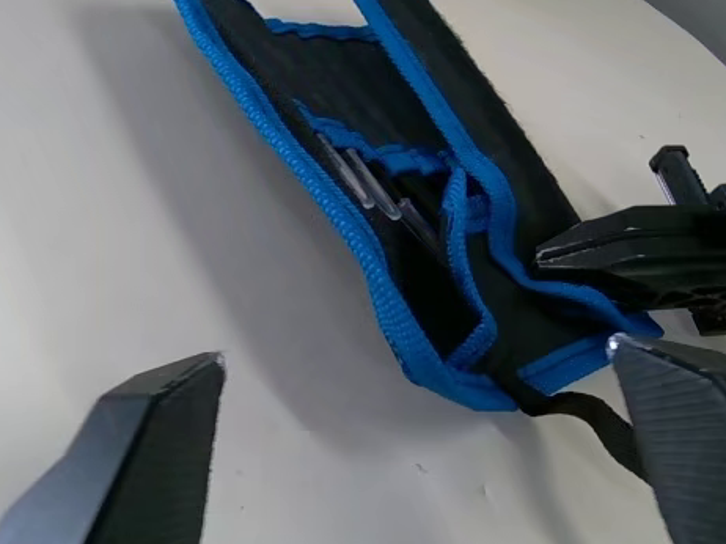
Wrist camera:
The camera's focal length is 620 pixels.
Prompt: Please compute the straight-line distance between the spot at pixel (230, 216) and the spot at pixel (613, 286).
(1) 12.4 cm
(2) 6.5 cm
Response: (1)

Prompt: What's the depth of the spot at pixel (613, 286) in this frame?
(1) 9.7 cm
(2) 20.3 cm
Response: (2)

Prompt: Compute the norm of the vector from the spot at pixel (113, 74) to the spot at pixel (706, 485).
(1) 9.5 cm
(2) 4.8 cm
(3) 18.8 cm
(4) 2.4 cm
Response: (3)

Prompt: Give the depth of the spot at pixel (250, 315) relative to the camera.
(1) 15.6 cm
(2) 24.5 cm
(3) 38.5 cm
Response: (1)

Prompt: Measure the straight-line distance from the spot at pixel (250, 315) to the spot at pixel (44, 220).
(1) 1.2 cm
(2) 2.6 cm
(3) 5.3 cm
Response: (3)

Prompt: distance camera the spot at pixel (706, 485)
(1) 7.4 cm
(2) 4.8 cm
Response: (1)

